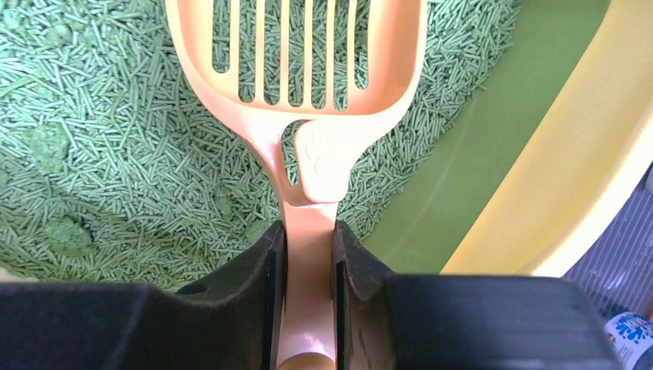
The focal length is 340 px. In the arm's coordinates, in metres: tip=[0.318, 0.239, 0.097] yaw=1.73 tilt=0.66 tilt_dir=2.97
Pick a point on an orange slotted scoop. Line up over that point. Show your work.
Orange slotted scoop: pixel (336, 134)
Spot straight below the gripper: (309, 227)
Offset right in the picture ≈ 0.006 m
Offset up in the picture ≈ 0.043 m
Picture right, in the arm's axes = (cos(yaw), sin(yaw)) = (cos(1.73), sin(1.73)) = (-0.159, 0.987)
Picture up, in the arm's axes = (-sin(yaw), cos(yaw)) = (-0.987, -0.159)
Move = offset right × picture right + offset up × picture up = 0.006 × (-0.159, 0.987) + 0.043 × (-0.987, -0.159) = (-0.043, -0.001) m
Goal = tip + move = (0.318, 0.239) + (-0.043, -0.001) = (0.275, 0.238) m
Length of the move = √((-0.043)² + (-0.001)²) = 0.043 m
Already lined up (within 0.02 m)? 0.043 ≥ 0.02, so no
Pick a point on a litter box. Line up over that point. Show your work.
Litter box: pixel (515, 194)
Spot straight below the gripper: (309, 227)
Offset right in the picture ≈ 0.098 m
Offset up in the picture ≈ 0.011 m
Picture right, in the arm's axes = (cos(yaw), sin(yaw)) = (cos(1.73), sin(1.73)) = (-0.159, 0.987)
Picture up, in the arm's axes = (-sin(yaw), cos(yaw)) = (-0.987, -0.159)
Move = offset right × picture right + offset up × picture up = 0.098 × (-0.159, 0.987) + 0.011 × (-0.987, -0.159) = (-0.026, 0.095) m
Goal = tip + move = (0.318, 0.239) + (-0.026, 0.095) = (0.292, 0.334) m
Length of the move = √((-0.026)² + 0.095²) = 0.098 m
Already lined up (within 0.02 m)? 0.098 ≥ 0.02, so no
